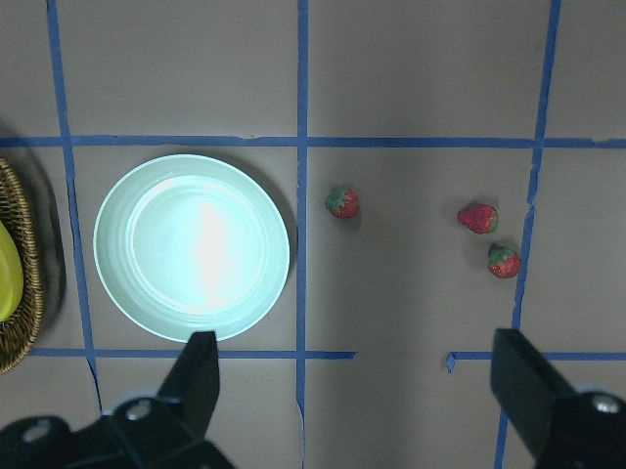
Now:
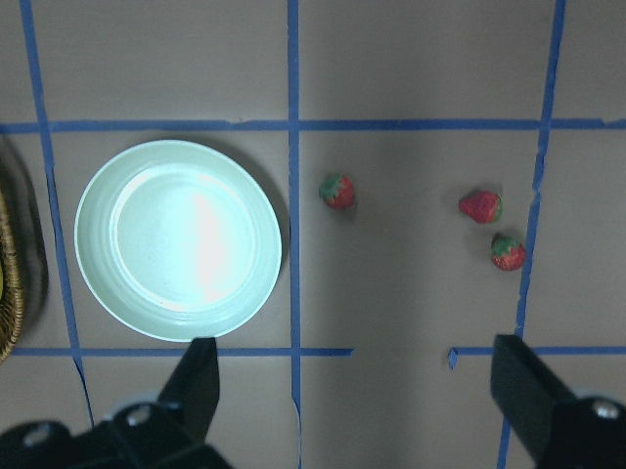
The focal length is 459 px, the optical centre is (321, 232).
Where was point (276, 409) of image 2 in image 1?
[281, 411]
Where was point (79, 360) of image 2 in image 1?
[93, 360]
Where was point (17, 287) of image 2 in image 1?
[37, 289]
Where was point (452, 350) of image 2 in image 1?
[450, 354]
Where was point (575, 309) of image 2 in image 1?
[567, 317]
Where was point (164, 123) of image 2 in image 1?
[181, 137]
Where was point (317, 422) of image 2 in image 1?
[320, 423]
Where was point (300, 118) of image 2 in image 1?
[309, 135]
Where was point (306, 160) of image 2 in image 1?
[314, 173]
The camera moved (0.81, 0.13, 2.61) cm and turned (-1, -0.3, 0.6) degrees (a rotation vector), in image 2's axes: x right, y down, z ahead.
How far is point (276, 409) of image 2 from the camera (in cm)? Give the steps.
Same point in image 1: (281, 411)
Lens distortion: small
With the camera's turn undone = (281, 411) rotated by (1, 0.3, -0.6) degrees = (285, 402)
Shift in x = 285 - 276 = 9 px, too small to triangulate
Depth ~ 51.3 cm
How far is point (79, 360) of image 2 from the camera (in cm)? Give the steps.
Same point in image 1: (93, 360)
Lens distortion: small
With the camera's turn undone = (93, 360) rotated by (1, 0.3, -0.6) degrees = (98, 353)
Shift in x = 98 - 79 = 19 px
Pixels from centre = 98 - 321 = -223 px
Depth = (focal length * move right - pixels from centre * move ahead) / shift = (459 * 0.81 - (-223) * 2.61) / 19 = (371.79 - (-582.03)) / 19 = 953.82 / 19 = 50.2 cm
